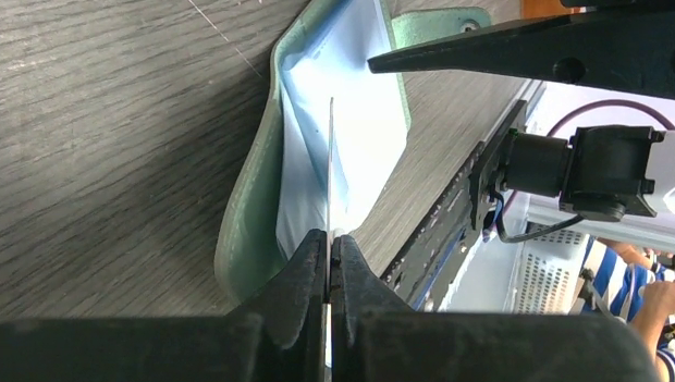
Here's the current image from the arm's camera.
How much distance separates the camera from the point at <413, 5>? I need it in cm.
I'd estimate 24.8 cm.
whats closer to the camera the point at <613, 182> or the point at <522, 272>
Should be the point at <613, 182>.
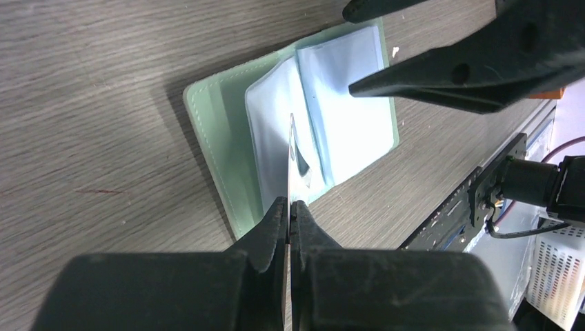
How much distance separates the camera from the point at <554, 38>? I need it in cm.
I'd estimate 8.3 cm.
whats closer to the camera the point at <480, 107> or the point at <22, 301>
Should be the point at <22, 301>.
